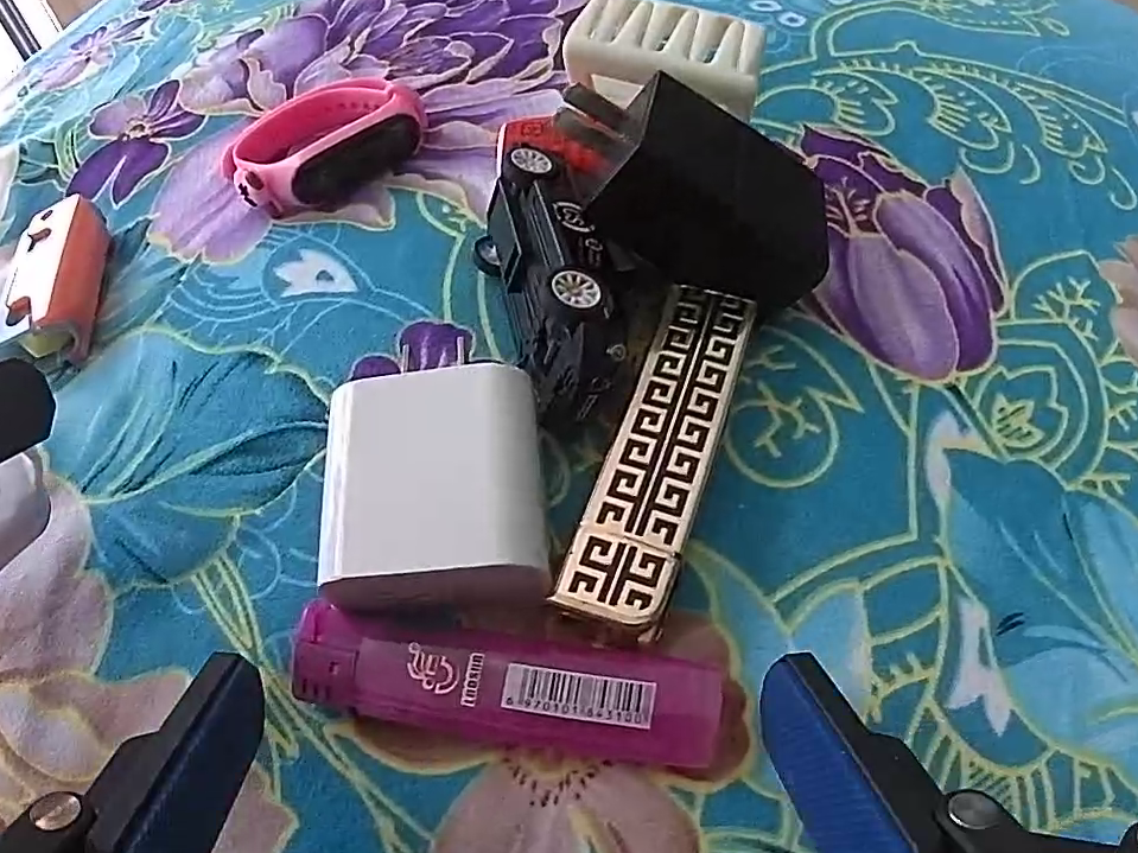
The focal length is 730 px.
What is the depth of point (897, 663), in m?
0.121
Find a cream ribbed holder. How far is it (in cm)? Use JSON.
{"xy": [665, 38], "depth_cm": 16.1}
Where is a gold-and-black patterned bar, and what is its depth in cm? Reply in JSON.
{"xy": [653, 459], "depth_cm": 13.7}
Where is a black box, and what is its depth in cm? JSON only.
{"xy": [706, 186], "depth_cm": 13.7}
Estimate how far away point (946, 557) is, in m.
0.130
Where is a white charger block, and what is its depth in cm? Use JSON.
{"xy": [433, 483], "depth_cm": 12.9}
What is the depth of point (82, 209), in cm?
21.4
